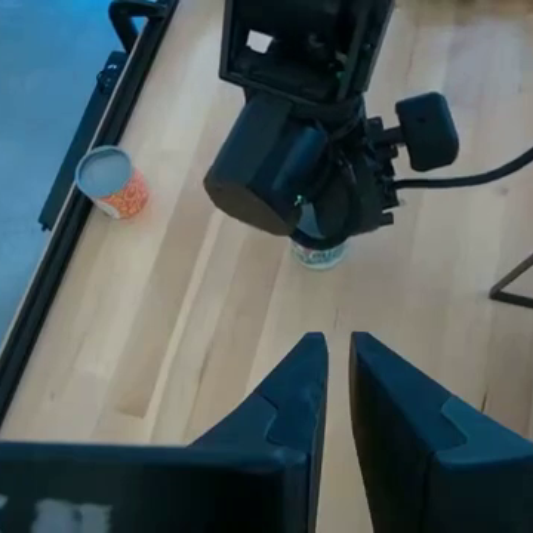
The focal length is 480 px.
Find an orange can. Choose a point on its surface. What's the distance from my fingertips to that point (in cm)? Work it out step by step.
Where the fingertips would meet: pixel (334, 354), depth ~ 11.0 cm
Orange can: pixel (110, 179), depth ~ 53.1 cm
Forward = object depth - fingertip depth = 53.1 - 11.0 = 42.1 cm
Right of the fingertips ~ -20.9 cm
Down from the fingertips ~ -12.0 cm
Total distance = sqrt(forward**2 + right**2 + down**2) = sqrt(42.1**2 + (-20.9)**2 + (-12.0)**2) = 48.5 cm
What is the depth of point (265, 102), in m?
0.281
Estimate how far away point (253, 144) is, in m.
0.278
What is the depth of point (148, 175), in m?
0.592
